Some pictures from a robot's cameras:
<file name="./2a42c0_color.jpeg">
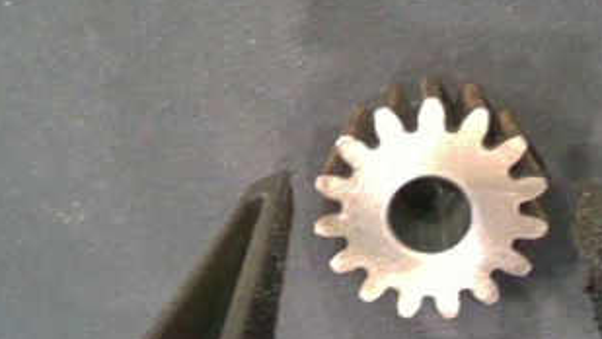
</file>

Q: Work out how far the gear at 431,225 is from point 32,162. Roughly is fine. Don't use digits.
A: Nine centimetres
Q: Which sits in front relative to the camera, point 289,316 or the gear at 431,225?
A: The gear at 431,225
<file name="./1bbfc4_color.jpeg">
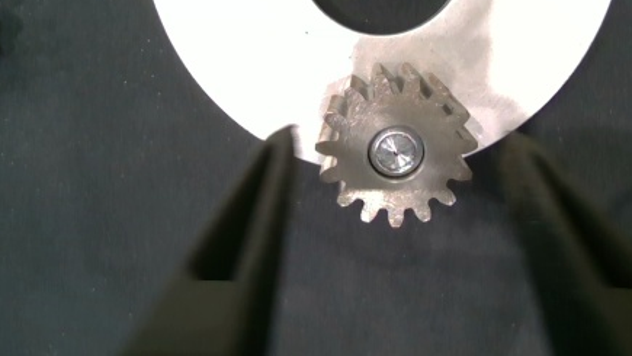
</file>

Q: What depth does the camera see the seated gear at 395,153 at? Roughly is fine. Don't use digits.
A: Twelve centimetres
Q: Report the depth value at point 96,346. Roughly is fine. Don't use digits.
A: Twenty centimetres
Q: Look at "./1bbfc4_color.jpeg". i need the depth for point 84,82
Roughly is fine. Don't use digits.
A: Sixteen centimetres
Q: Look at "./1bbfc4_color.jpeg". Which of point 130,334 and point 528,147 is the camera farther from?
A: Point 130,334
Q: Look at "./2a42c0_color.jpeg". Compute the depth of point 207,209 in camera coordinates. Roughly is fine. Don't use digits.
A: Fifteen centimetres
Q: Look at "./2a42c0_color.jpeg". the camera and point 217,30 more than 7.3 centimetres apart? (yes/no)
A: Yes
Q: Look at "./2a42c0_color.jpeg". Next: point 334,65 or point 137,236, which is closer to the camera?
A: Point 334,65
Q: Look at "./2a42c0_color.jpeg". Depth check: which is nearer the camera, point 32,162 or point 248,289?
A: Point 248,289
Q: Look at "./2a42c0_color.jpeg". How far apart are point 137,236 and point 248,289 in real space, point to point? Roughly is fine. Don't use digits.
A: Seven centimetres
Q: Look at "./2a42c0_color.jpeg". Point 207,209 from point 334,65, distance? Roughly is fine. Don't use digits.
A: Four centimetres
